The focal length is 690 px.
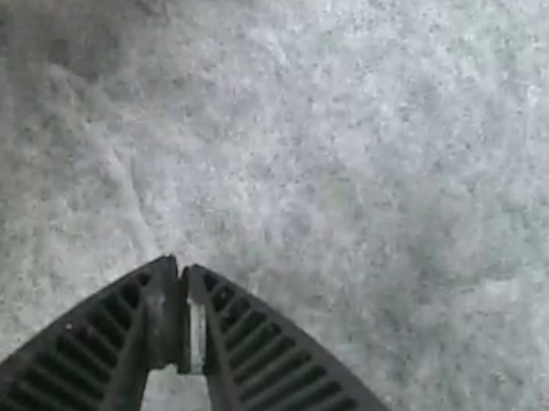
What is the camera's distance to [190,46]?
0.16m

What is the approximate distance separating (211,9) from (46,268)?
0.07m

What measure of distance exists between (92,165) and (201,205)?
26 millimetres

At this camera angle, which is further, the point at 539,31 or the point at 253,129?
the point at 539,31

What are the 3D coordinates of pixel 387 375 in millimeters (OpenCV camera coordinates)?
(26, 40, 166)

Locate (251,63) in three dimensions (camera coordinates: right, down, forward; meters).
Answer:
(-0.006, -0.035, 0.168)

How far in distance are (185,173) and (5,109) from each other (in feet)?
0.14

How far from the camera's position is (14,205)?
5.65 inches

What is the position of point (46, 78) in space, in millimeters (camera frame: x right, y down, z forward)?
(-51, -28, 150)

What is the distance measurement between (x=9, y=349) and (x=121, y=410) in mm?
51

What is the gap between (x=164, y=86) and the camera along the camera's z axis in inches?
6.27

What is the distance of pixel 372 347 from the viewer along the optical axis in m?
0.17

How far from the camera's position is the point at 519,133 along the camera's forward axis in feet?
0.63

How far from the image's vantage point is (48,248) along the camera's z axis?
0.474 ft

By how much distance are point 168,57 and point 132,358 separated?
0.08 metres

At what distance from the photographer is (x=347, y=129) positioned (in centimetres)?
17.4

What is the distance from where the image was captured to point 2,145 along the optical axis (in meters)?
0.14

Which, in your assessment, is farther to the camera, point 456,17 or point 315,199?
point 456,17

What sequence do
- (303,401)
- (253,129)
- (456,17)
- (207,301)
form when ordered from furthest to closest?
(456,17), (253,129), (207,301), (303,401)

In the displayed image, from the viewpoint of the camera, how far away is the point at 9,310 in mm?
140

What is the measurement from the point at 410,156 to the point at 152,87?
0.07m

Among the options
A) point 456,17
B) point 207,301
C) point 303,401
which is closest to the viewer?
point 303,401

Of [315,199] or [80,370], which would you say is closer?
[80,370]
